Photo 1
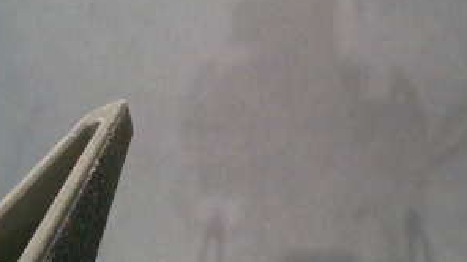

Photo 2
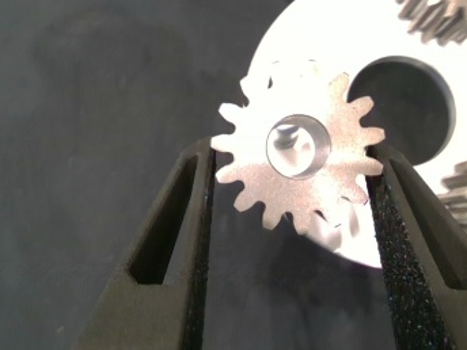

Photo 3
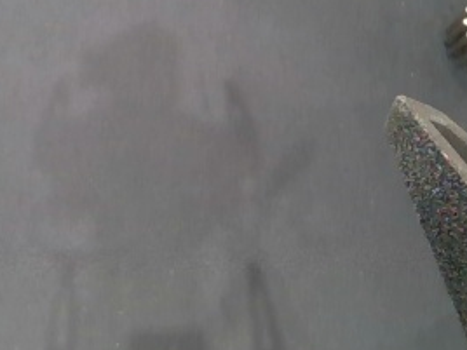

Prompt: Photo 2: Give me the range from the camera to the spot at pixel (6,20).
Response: 211 millimeters.

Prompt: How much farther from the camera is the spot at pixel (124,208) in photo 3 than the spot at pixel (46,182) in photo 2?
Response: 128 millimeters.

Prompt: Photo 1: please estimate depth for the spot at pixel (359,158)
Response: 274 millimeters.

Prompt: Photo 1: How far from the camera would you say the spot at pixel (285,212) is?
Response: 275 millimeters.

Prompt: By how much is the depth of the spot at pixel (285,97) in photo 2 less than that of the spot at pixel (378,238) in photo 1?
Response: 156 millimeters.

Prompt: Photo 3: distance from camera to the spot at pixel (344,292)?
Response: 337 millimeters.

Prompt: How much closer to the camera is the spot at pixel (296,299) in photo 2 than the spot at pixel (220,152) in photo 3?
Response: 150 millimeters.

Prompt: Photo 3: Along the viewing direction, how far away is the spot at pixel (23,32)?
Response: 345 millimeters.

